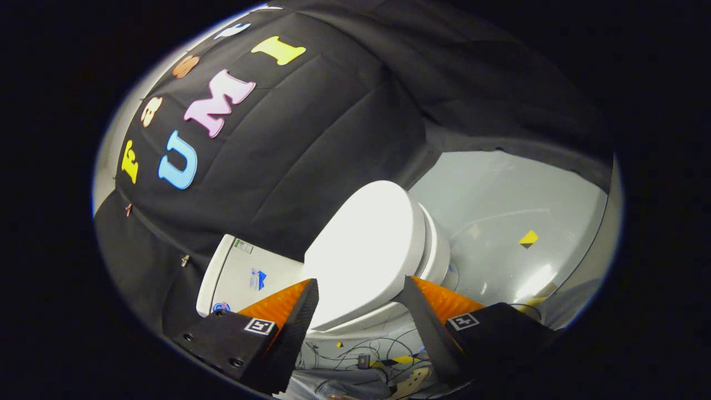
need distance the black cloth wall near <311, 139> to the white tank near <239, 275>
~71.8 cm.
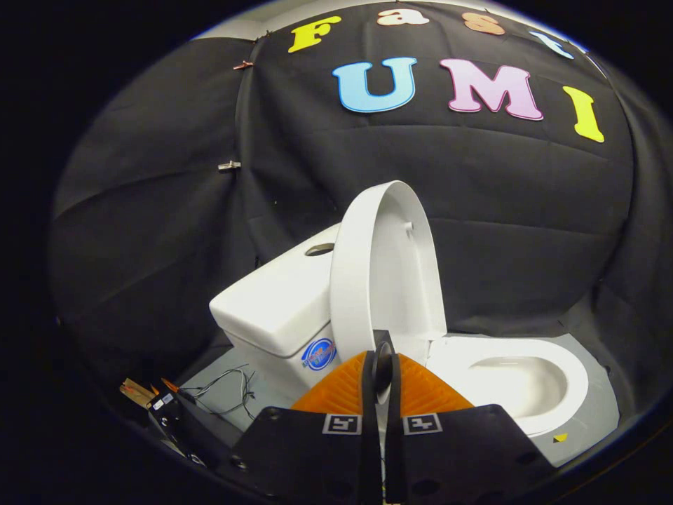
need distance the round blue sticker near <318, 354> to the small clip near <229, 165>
~100.8 cm.
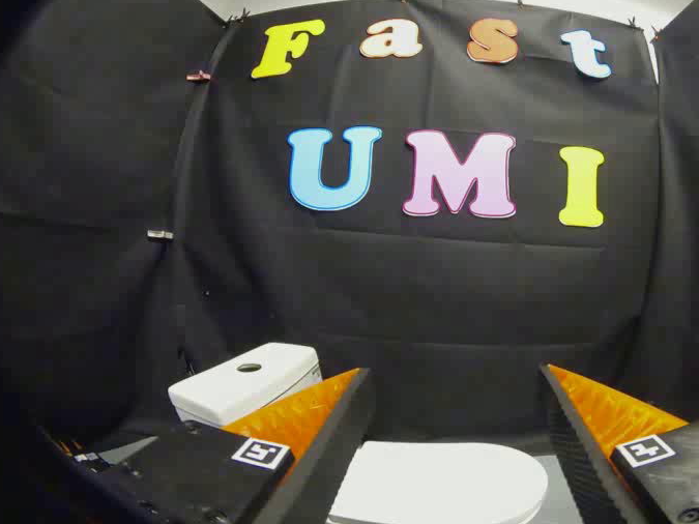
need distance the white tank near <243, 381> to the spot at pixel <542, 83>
~142.4 cm.
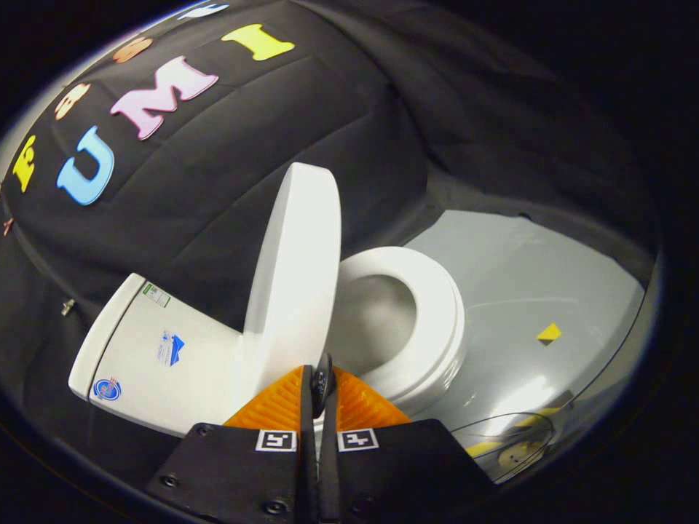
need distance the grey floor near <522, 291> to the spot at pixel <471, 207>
~55.2 cm.
